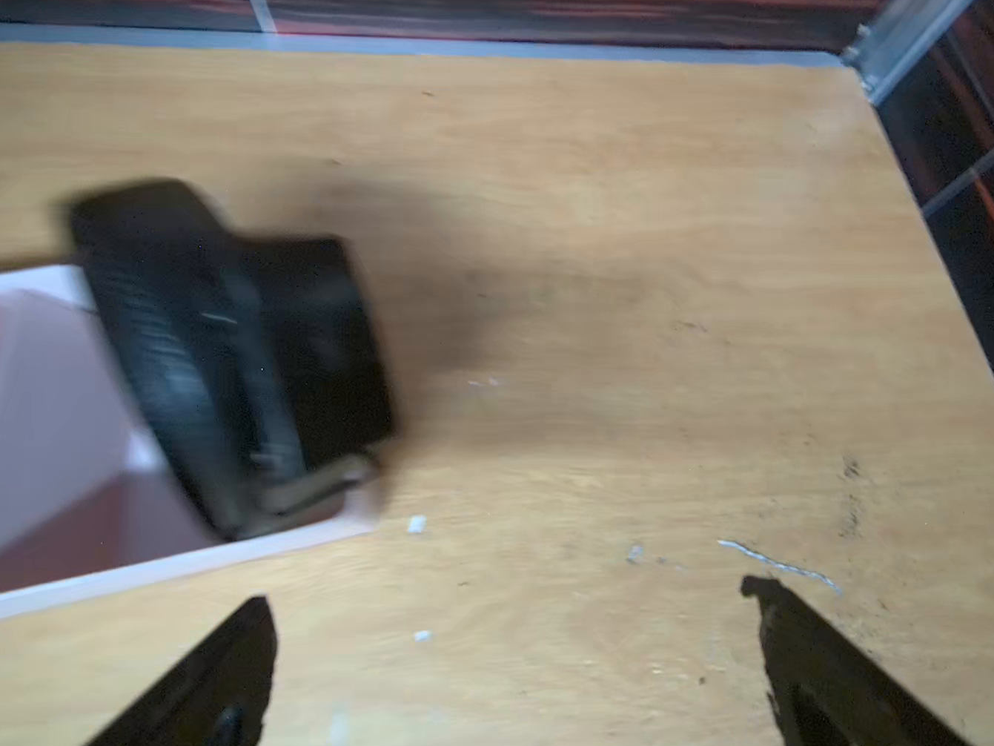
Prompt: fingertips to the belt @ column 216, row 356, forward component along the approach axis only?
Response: 55 millimeters

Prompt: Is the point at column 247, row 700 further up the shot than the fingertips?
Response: no

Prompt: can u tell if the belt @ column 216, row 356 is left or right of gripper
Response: left

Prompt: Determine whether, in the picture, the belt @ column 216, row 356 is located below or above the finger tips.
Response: above

